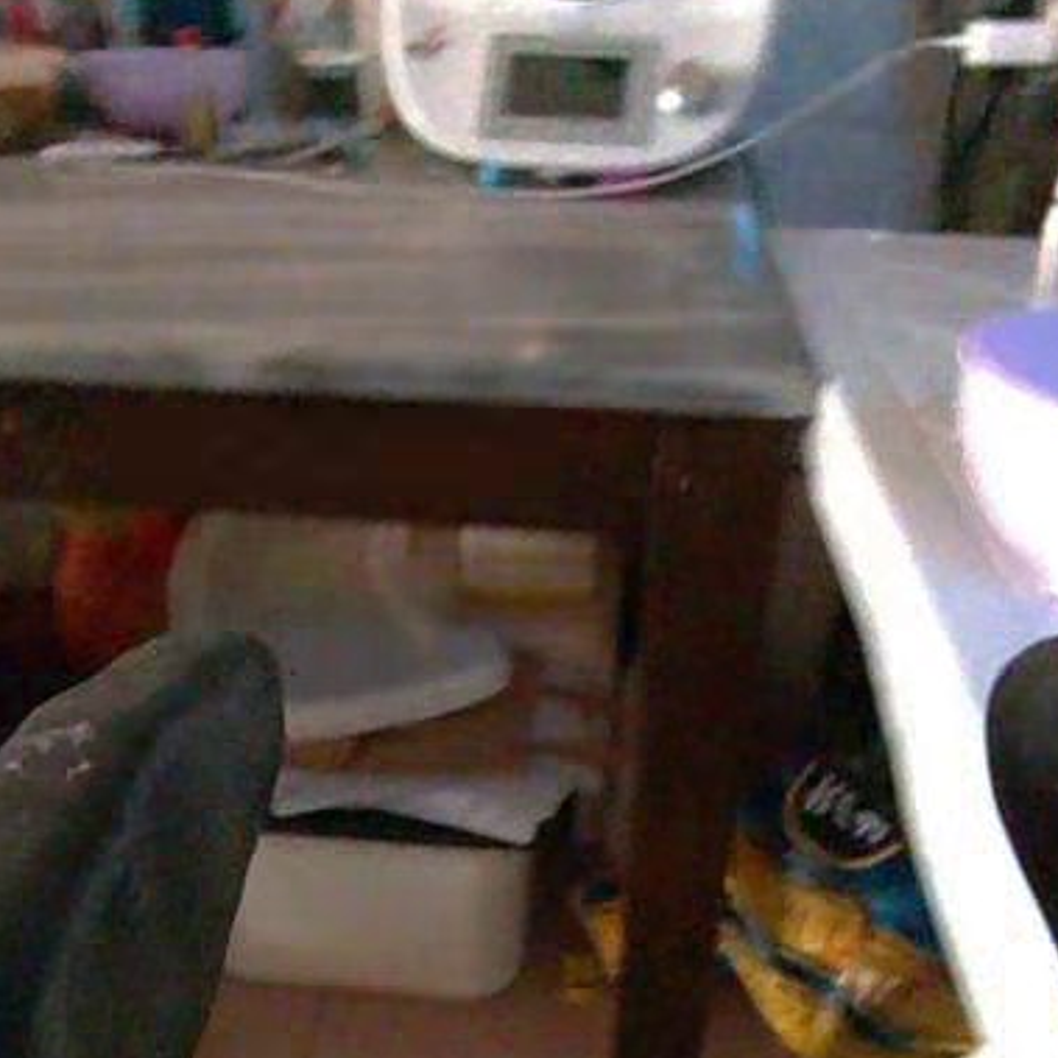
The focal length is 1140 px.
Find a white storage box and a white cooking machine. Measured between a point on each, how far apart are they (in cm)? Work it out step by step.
White storage box: pixel (344, 911), depth ≈ 96.5 cm
White cooking machine: pixel (542, 65), depth ≈ 77.4 cm
Gap in the image plane ≈ 64.9 cm
Depth gap = 96.5 − 77.4 = 19.1 cm
Straight-line distance = √(gap in the image plane² + depth gap²) = √(64.9² + 19.1²) = 67.7 cm
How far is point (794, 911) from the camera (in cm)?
88.5
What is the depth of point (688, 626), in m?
0.552
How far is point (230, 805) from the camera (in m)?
0.086
